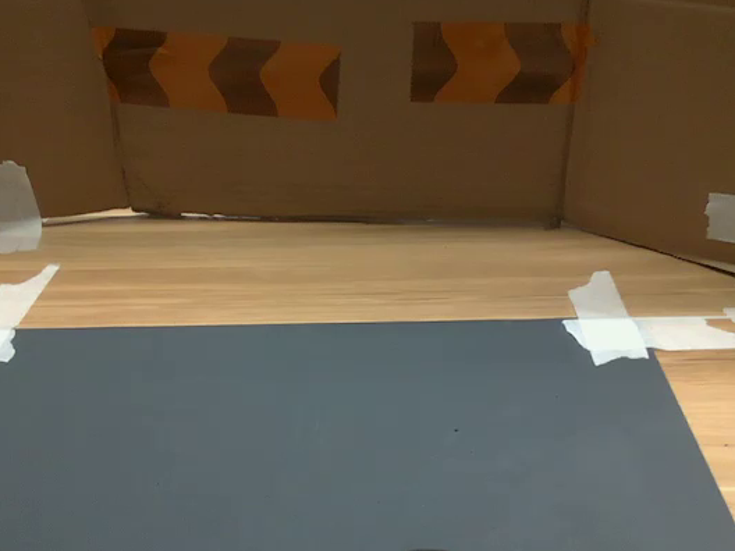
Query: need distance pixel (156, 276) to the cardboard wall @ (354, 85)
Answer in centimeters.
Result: 18.3
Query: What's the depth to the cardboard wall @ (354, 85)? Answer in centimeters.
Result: 56.8
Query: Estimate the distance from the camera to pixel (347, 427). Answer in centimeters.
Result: 42.2
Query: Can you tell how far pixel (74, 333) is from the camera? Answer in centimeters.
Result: 50.1
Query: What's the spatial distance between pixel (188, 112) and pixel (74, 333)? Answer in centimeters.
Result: 17.9
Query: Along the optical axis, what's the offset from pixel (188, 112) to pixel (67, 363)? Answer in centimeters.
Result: -11.4
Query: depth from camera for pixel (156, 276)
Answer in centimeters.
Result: 55.7
